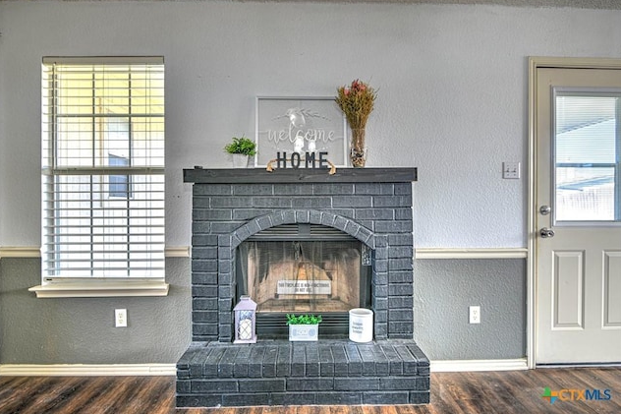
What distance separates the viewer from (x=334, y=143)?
7.83 ft

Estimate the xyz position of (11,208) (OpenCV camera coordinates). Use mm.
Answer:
(-1888, 12, 2357)

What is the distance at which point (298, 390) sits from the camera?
2.01m

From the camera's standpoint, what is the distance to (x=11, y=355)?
2.37m

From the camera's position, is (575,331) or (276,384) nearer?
(276,384)

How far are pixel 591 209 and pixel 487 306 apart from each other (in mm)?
941

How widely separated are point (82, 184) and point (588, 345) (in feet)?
11.4

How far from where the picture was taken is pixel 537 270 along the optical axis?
95.9 inches

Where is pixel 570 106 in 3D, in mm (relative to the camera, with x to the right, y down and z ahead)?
(1707, -659, 2454)

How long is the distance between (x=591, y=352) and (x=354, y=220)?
1.81 meters

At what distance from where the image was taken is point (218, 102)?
2382mm

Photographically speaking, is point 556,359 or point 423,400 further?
point 556,359

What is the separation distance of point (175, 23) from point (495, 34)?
2057mm

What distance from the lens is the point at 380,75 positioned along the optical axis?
2.40 meters

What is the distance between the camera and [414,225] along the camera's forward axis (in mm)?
2426

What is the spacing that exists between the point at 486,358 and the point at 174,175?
234 cm

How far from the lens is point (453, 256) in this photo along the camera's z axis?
2.41m

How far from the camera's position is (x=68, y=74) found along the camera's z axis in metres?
2.40

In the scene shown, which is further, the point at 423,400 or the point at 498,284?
the point at 498,284

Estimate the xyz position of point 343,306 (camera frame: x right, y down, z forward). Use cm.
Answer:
(21, 64, 242)

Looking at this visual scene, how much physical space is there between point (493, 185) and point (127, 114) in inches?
94.8
